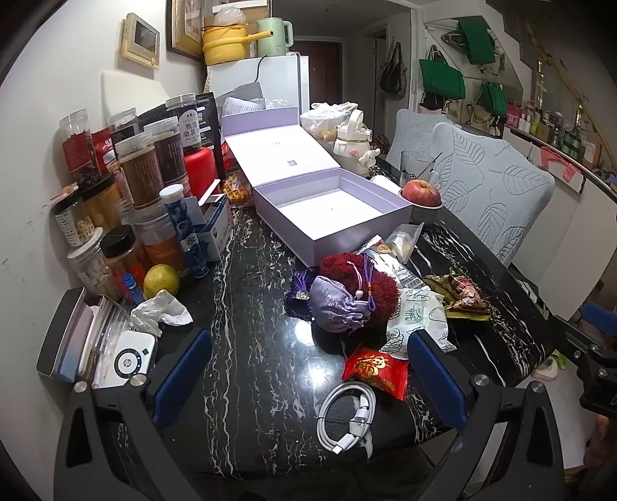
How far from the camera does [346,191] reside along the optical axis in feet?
1.781

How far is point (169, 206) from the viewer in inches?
10.18

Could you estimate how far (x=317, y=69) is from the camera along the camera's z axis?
292.1 cm

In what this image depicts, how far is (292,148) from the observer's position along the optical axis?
0.536 meters

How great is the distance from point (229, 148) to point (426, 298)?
0.569 m

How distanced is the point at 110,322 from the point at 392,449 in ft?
1.289

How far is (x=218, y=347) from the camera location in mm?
252

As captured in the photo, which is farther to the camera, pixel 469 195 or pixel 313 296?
pixel 469 195

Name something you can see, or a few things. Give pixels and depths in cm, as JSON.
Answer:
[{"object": "crumpled tissue", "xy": [160, 312], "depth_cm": 26.0}, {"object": "open lilac box", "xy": [332, 210], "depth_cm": 47.9}, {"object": "black marble table", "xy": [247, 308], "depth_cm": 29.7}, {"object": "yellow-green fruit", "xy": [161, 280], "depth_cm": 27.5}, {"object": "silver packet", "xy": [390, 258], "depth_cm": 30.6}, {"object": "dark red fluffy ball", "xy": [363, 281], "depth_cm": 24.0}]

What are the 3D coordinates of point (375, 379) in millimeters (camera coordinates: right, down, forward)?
(64, 112, 196)

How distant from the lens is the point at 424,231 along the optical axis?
0.428 metres

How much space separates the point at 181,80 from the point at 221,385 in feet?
3.625

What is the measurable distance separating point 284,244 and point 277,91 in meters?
0.985

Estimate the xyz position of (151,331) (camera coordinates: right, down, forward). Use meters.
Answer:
(-0.200, 0.091, 0.247)

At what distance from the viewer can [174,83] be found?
620 millimetres

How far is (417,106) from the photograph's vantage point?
1.592 meters

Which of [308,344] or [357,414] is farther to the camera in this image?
[308,344]

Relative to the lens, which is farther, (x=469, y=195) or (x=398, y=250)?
(x=469, y=195)
